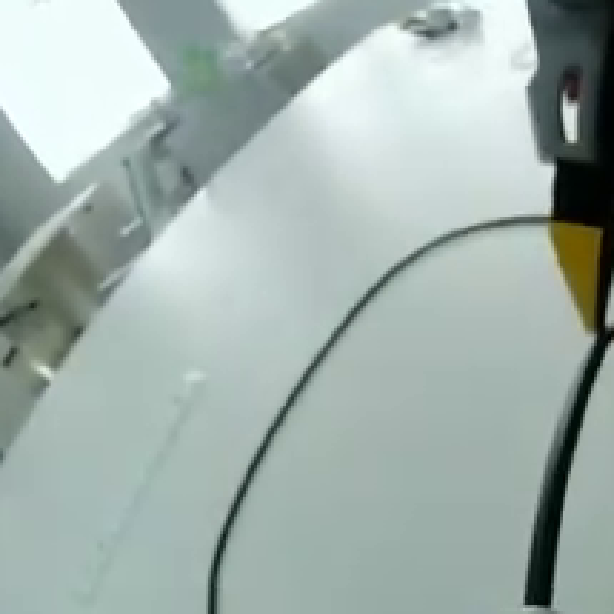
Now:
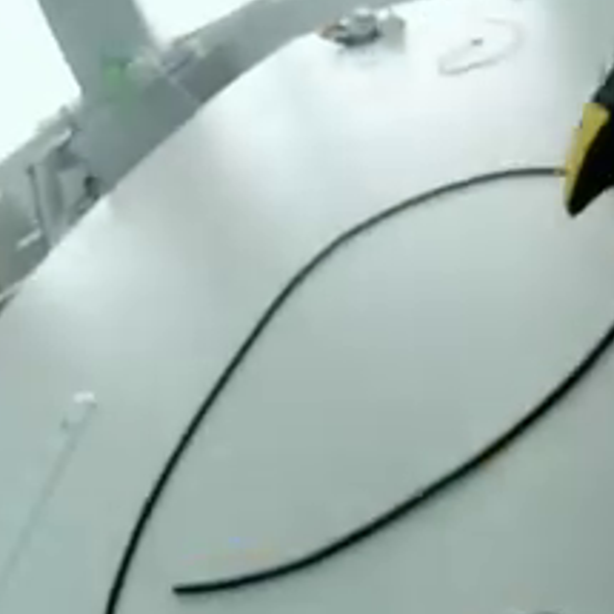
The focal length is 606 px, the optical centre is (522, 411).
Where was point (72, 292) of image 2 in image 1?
[177, 280]
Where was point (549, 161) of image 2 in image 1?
hidden
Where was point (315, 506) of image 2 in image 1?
[392, 467]
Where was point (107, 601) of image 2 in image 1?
[214, 554]
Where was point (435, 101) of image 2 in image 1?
[508, 97]
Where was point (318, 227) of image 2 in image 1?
[401, 222]
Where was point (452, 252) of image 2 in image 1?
[516, 247]
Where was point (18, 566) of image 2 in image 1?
[135, 522]
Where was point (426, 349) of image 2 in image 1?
[490, 335]
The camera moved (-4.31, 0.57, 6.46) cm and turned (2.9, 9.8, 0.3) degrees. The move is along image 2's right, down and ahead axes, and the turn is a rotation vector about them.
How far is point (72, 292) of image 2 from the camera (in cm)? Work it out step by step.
Match in image 1: (177, 280)
Lens distortion: too large to triangulate
Depth by eye: about 70.6 cm
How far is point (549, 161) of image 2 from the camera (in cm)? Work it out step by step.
Match in image 1: hidden, so can't triangulate
Depth by eye: about 55.5 cm
